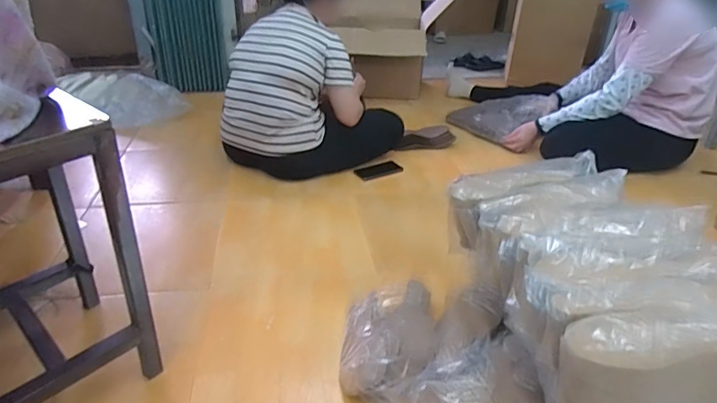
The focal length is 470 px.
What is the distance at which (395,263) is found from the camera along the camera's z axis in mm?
1170

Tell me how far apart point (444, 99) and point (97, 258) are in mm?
1709

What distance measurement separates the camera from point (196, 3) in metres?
2.11

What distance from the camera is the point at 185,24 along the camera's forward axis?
2154mm

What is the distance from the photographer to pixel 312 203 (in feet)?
4.73

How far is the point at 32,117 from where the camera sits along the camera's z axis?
0.60m

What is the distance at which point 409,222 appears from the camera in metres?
1.34

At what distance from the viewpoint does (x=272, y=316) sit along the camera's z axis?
1017mm

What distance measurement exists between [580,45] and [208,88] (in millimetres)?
1887

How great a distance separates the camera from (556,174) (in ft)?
2.75

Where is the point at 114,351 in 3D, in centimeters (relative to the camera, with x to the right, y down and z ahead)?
(-40.8, 24.9, 78.0)

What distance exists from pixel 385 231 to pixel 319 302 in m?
0.33

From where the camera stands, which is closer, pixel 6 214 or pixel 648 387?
pixel 648 387

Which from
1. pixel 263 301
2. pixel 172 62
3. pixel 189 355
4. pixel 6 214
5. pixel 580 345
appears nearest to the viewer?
pixel 580 345

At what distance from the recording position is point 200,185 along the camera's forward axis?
152.6cm

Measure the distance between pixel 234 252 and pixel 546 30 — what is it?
6.512ft

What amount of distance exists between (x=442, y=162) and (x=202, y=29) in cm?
137.2

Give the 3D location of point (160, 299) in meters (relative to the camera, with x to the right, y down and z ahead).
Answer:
(-0.436, 0.213, 1.021)

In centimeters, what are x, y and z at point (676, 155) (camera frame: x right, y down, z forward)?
(109.0, -16.5, 168.2)

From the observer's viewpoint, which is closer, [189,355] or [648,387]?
[648,387]

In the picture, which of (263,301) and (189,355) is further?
(263,301)

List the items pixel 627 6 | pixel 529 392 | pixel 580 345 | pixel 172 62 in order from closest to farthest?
pixel 580 345 → pixel 529 392 → pixel 627 6 → pixel 172 62

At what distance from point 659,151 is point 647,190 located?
19.7 cm
